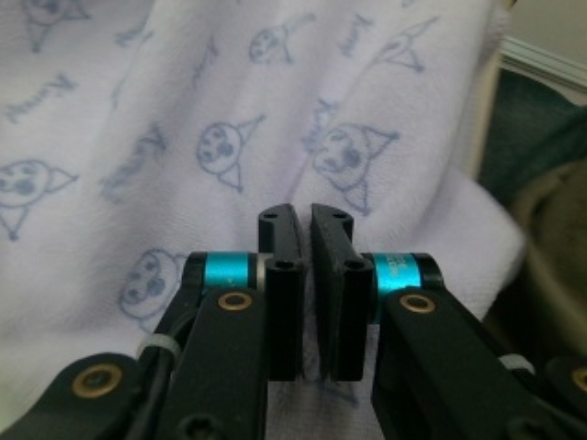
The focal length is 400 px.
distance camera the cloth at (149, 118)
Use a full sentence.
Relative to the camera, the cloth at (149, 118) sits at a depth of 12.1 centimetres.
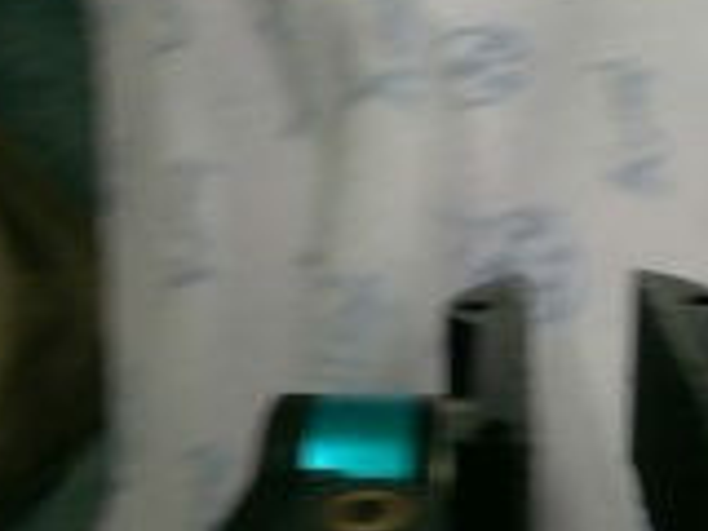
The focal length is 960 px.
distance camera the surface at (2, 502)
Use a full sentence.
Relative to the camera, the surface at (2, 502) sits at a depth of 24.2 centimetres.
